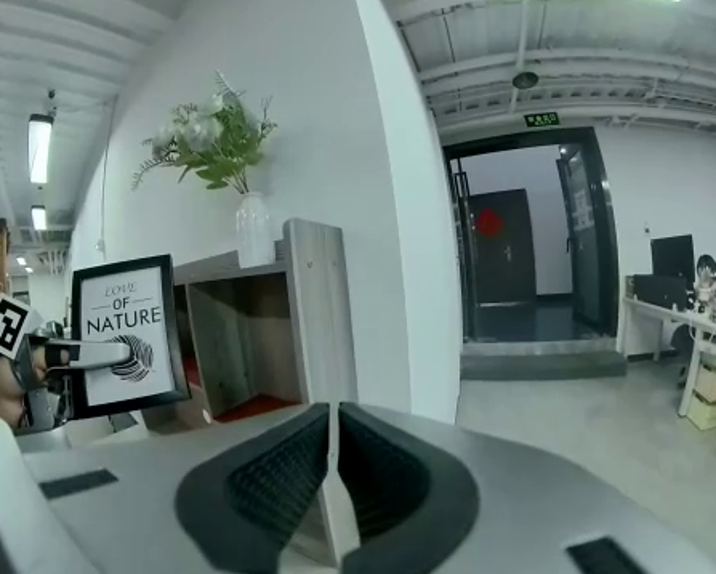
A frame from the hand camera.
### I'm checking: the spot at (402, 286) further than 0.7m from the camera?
no

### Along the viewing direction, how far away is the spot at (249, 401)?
That's 46.7cm.

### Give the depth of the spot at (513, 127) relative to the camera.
Its depth is about 220.5cm.

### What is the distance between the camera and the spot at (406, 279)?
It's 36.1cm away.

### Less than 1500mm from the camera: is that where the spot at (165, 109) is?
yes

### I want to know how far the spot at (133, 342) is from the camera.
The depth is 23.3cm.

